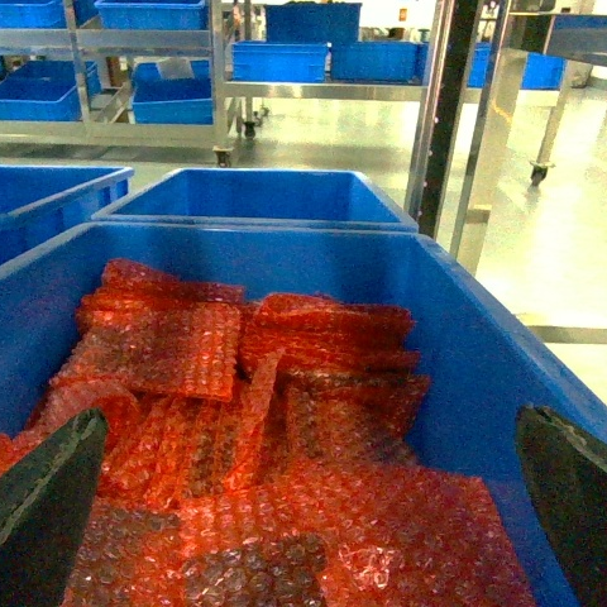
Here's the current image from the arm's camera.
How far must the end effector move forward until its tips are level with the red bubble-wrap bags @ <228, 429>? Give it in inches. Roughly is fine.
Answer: 7in.
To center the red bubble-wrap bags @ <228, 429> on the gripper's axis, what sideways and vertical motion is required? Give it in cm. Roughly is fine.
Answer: The gripper should go 3cm left and 16cm down.
